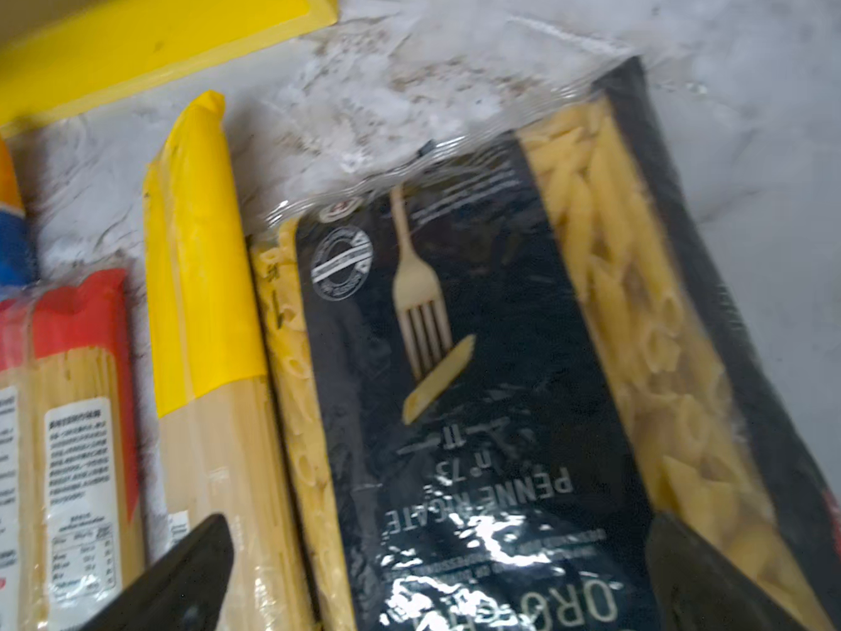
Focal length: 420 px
how far till the fingertips are even with the navy bag at (486, 377)
A) 0.06 metres
B) 0.03 metres
A
Estimate the left/right move needed to align the gripper with the navy bag at (486, 377).
0.02 metres right.
